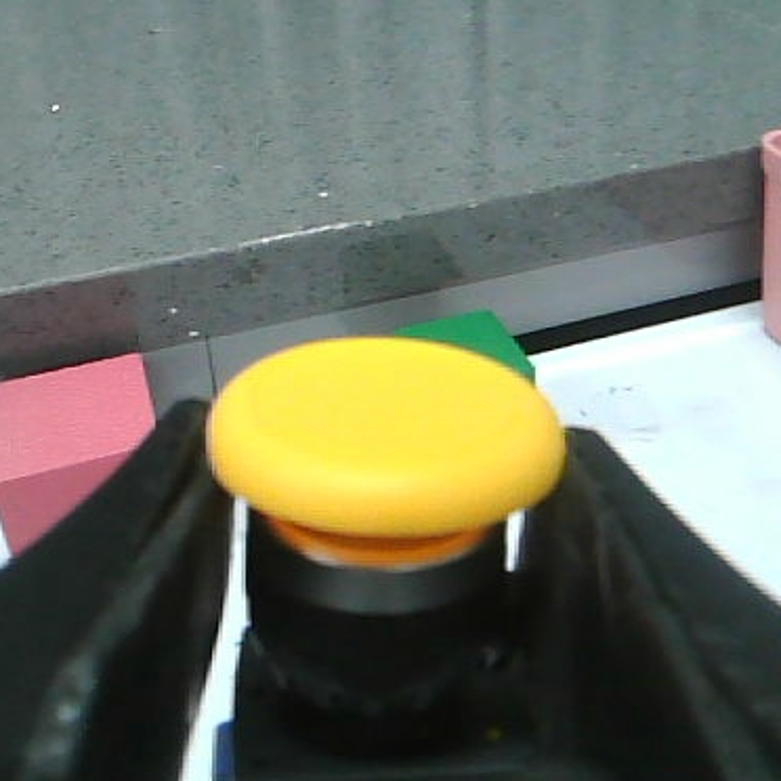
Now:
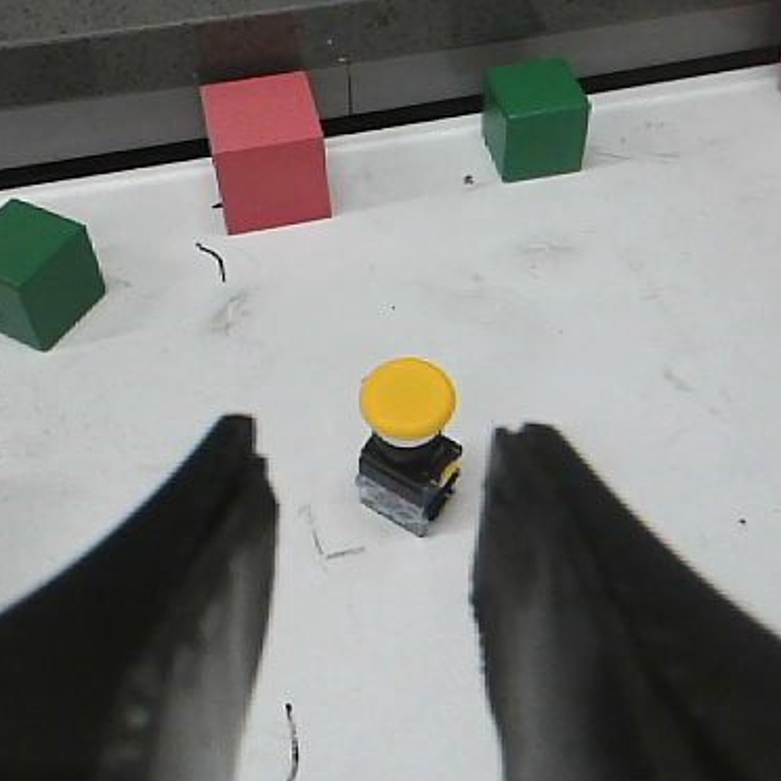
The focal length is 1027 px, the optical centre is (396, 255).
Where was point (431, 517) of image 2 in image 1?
out of view
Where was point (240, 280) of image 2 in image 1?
hidden
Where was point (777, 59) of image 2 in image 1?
[759, 296]
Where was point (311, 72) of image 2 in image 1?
[151, 354]
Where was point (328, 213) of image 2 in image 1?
hidden
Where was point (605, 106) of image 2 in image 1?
[554, 368]
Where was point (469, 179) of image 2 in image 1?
hidden
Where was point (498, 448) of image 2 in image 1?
on the gripper
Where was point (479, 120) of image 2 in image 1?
hidden
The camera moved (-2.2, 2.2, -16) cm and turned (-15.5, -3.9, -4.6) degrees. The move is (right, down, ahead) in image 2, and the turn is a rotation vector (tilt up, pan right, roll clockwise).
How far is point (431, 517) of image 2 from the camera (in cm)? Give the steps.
Same point in image 1: out of view, so can't triangulate
Depth by eye: about 43.8 cm
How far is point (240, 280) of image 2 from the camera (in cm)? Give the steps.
Same point in image 1: hidden, so can't triangulate
Depth by eye: about 54.9 cm
